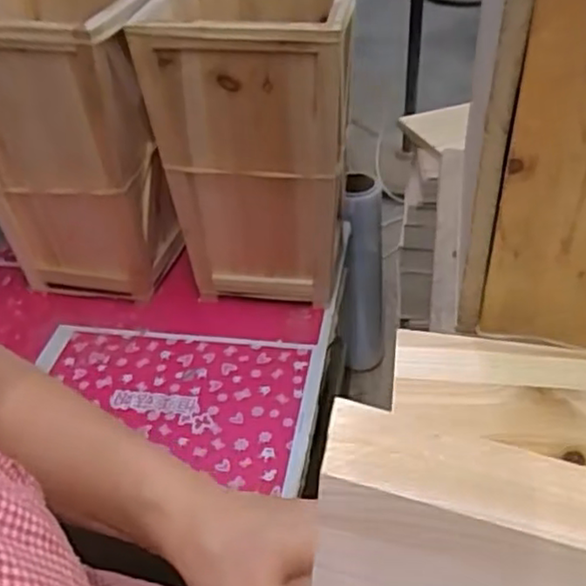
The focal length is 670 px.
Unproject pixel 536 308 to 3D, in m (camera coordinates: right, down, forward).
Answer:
(0.219, 0.013, 0.591)

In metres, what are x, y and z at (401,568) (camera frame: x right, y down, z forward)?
(0.042, 0.105, 0.262)

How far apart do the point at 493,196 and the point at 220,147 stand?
439mm

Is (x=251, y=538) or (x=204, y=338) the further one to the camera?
(x=204, y=338)

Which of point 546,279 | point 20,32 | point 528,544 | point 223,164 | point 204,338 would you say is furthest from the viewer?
point 204,338

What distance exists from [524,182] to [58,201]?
2.213 ft

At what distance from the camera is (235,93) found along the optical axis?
2.697ft

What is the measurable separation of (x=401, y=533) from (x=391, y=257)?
1.62 m

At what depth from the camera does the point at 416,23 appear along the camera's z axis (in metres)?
2.16

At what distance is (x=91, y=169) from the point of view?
898mm

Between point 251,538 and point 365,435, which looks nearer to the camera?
point 365,435

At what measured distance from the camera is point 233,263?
39.97 inches

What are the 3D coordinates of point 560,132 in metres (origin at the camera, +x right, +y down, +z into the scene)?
(0.197, -0.119, 0.476)

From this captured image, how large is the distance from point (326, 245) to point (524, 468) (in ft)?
2.46

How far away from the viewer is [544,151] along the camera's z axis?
1.614 feet

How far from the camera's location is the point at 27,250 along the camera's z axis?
1.05 meters

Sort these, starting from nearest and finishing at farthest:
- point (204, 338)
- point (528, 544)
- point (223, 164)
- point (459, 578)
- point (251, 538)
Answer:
point (528, 544), point (459, 578), point (251, 538), point (223, 164), point (204, 338)

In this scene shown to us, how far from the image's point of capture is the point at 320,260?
0.99 m

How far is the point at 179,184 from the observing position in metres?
0.93

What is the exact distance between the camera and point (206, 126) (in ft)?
2.83

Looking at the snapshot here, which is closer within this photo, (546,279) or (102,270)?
(546,279)

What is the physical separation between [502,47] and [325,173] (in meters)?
0.43

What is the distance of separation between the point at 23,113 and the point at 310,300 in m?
0.48
